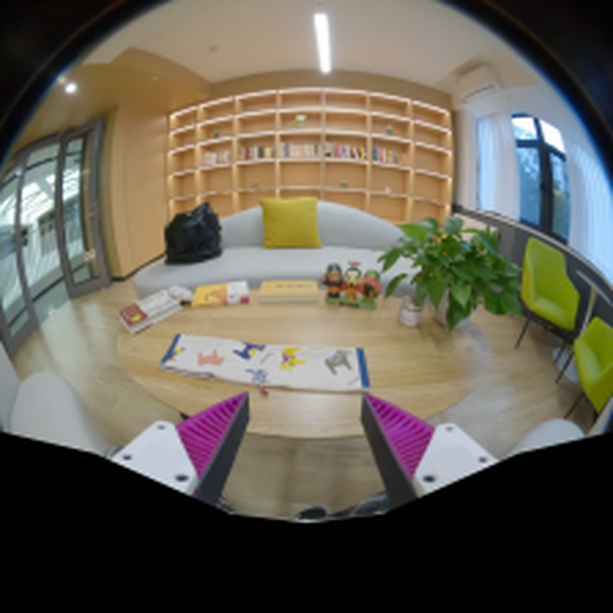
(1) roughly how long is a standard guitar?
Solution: about 1 metre
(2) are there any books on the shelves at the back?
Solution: yes, there are rows of books on some of the shelves.
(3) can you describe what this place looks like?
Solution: it looks like a bright lounge with a big wooden table in the middle and a pale curved sofa behind it. a wall of lit-up shelves fills the back, with glass doors on the left and windows on the right. two gripper fingers poke in from the bottom of the view.
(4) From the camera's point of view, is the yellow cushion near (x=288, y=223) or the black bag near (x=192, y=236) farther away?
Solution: The yellow cushion
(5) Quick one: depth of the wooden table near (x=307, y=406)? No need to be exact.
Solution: About 0.4m
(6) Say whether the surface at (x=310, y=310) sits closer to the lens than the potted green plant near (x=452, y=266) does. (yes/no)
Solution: No
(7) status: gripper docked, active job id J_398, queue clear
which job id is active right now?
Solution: the active job id is J_398.
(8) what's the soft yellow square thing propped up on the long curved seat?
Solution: it's a cushion.
